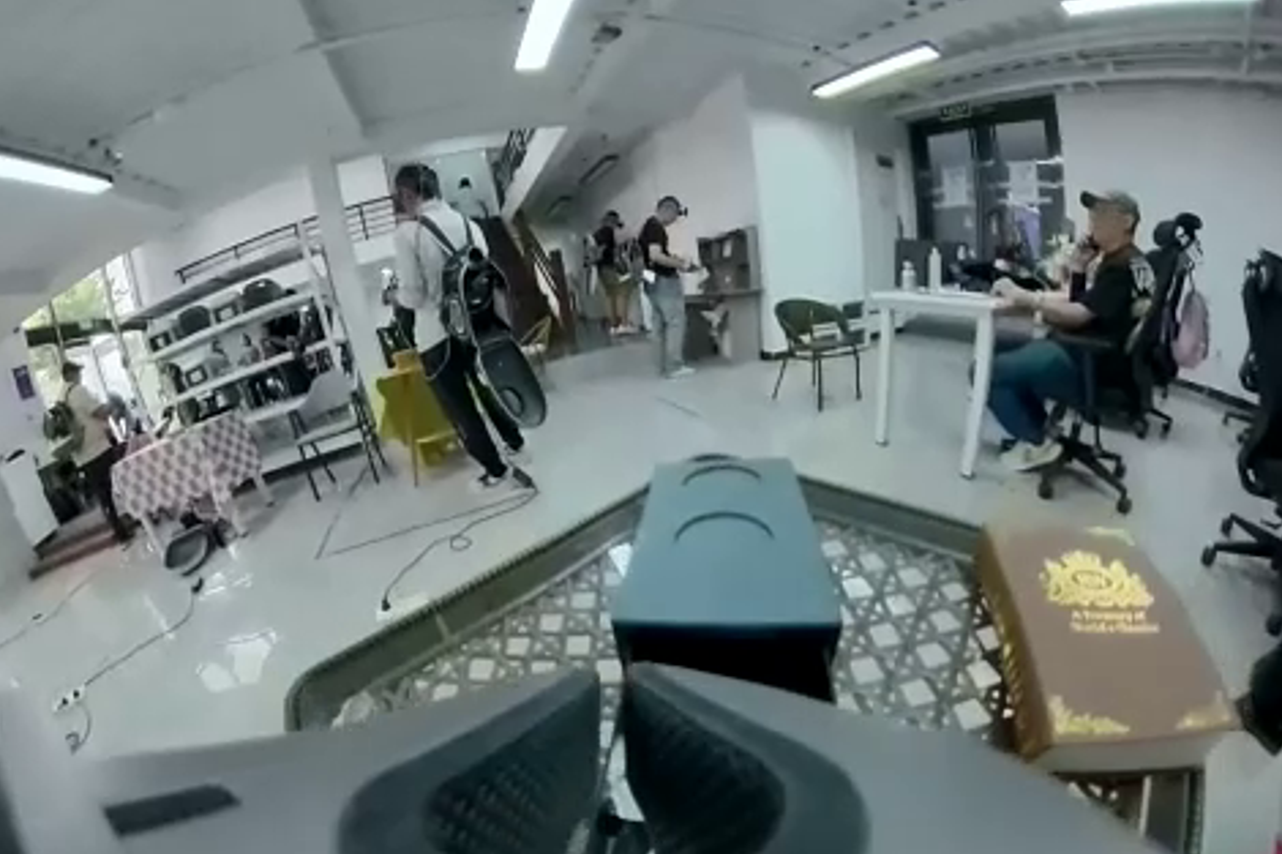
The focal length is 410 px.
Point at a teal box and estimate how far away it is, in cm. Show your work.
Pixel: (726, 547)
Edges: (630, 548), (837, 586)
Size in the image = √((837 - 630)² + (586 - 548)²) = 210 px
True size ≈ 15.5 cm
Depth = focal length · true size / size in the image = 410 · 15.5 / 210 = 30.3 cm
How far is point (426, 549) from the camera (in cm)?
178.8
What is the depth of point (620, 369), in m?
4.448
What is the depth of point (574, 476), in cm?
225.6
